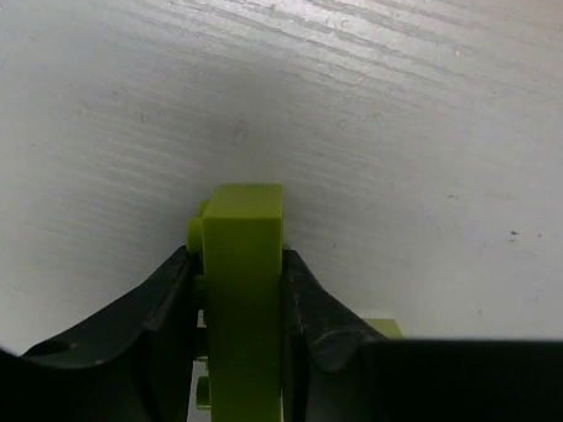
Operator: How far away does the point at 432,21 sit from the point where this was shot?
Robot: 13.5 cm.
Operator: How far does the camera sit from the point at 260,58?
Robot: 13.5 cm.
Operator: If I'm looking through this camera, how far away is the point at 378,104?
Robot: 14.1 cm.
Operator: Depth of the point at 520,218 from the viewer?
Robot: 15.3 cm.
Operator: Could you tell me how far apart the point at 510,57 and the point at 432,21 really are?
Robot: 2.5 cm.
